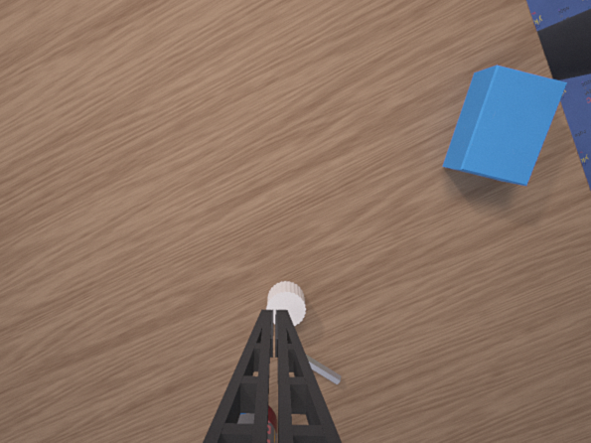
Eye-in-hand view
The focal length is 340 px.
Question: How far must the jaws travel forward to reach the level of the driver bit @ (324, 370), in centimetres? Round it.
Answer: 11 centimetres

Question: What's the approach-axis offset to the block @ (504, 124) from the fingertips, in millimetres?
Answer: 76 millimetres

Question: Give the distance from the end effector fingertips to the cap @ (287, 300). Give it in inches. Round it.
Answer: 4 inches

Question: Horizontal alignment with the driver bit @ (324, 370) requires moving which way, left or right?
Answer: Right

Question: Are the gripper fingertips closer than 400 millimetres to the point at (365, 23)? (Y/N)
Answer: Y

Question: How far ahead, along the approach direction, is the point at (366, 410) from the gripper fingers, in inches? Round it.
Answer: 4 inches

